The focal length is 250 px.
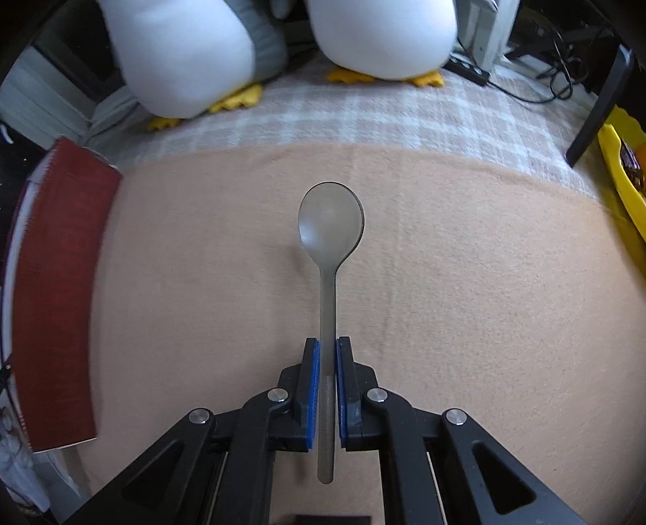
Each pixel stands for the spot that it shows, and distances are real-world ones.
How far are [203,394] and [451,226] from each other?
201 mm

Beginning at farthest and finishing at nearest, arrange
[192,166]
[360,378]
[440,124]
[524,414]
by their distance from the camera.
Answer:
[192,166] > [440,124] > [524,414] > [360,378]

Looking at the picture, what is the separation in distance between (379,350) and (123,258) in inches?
9.09

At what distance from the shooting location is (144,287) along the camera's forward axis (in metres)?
0.173

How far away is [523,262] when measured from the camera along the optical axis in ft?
0.442

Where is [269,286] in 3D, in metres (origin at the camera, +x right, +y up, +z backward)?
(-0.033, -0.015, -0.156)

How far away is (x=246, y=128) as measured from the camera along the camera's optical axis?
19.6 centimetres

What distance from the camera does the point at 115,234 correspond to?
7.68 inches

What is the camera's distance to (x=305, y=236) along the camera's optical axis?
0.429ft

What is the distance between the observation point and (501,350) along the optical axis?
12.4 centimetres

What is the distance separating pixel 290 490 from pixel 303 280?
0.481 feet

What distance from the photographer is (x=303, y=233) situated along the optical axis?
5.18 inches

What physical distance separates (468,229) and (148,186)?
0.908 feet

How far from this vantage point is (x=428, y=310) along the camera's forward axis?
0.138 m

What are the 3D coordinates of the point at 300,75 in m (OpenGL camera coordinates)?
(-0.024, 0.191, -0.208)

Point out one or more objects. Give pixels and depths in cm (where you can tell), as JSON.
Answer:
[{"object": "red box wall", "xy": [58, 298]}, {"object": "grey spoon", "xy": [330, 228], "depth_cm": 12.9}, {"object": "yellow tray", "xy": [628, 187]}]

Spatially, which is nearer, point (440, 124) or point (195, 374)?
point (195, 374)

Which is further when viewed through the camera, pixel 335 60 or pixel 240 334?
pixel 335 60
